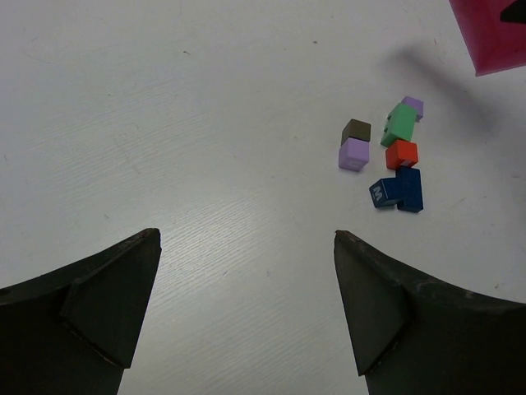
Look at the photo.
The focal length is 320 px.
Could you estimate how far the red block at (403, 152) is from the fingertips of the gripper? Report lengths in inches. Round it.
Answer: Measured at the fingertips, my distance to the red block at (403, 152) is 14 inches.
Where along the depth axis is the purple cube at (353, 156), counting from the camera? Report lengths in inches. Round it.
Answer: The scene depth at the purple cube at (353, 156) is 16 inches.
What lateral correction lines the TCP up with the purple cube at (353, 156)? Report lengths in inches. Round it.
Answer: Compared with the fingertips, the purple cube at (353, 156) sits off to the side by 5 inches right.
Straight-line distance, gripper fingertips to the green brick at (403, 117)? Report lengths in inches. Round it.
Answer: The distance from the fingertips to the green brick at (403, 117) is 15 inches.
